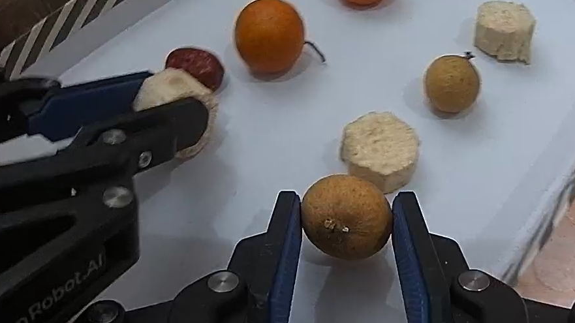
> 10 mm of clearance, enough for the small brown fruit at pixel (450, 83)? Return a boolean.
False
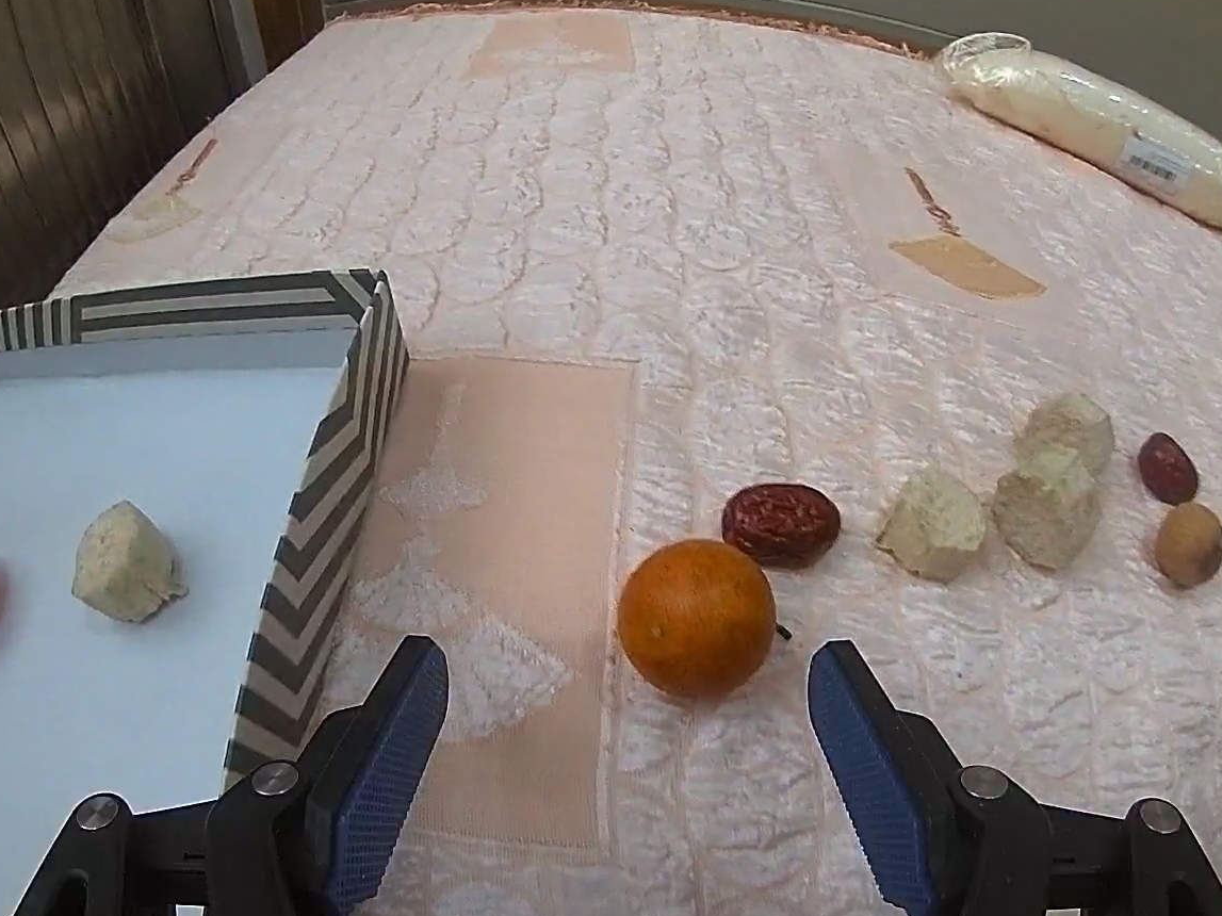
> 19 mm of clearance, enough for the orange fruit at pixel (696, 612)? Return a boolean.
False
